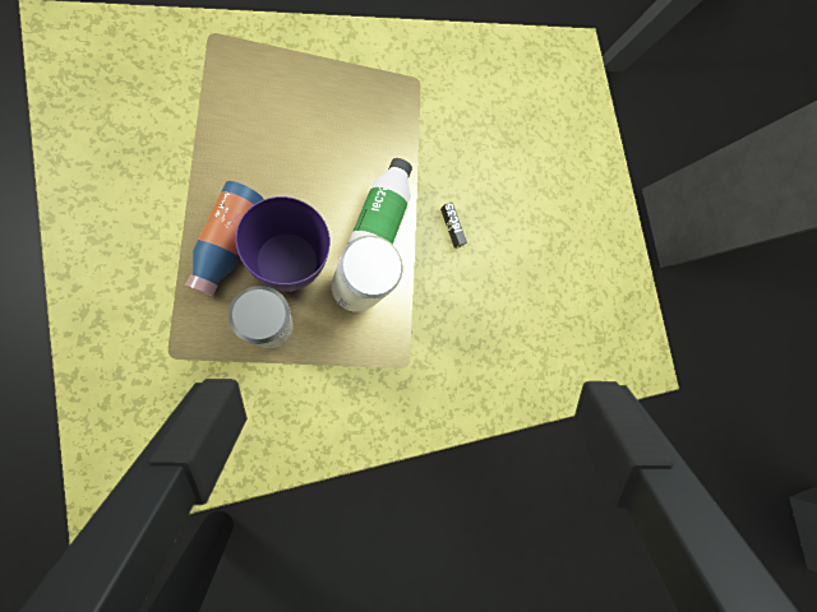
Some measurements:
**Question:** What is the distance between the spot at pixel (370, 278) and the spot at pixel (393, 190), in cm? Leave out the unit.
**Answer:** 15

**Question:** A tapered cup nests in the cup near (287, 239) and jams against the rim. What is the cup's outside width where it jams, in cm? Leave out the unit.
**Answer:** 9

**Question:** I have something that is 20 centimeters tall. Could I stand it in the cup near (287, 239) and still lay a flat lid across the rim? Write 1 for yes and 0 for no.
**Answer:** 0

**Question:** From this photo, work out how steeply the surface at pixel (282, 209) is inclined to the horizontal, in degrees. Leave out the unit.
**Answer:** 87

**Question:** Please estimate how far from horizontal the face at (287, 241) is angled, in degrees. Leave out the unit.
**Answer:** 2

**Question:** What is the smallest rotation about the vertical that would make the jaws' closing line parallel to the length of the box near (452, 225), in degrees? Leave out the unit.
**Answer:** 70

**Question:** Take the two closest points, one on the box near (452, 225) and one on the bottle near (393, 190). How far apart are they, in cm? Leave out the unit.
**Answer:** 5

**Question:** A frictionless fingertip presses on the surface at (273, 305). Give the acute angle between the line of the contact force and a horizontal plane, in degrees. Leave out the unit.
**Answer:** 89

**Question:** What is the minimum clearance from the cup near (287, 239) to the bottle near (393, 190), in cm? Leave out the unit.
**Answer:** 3

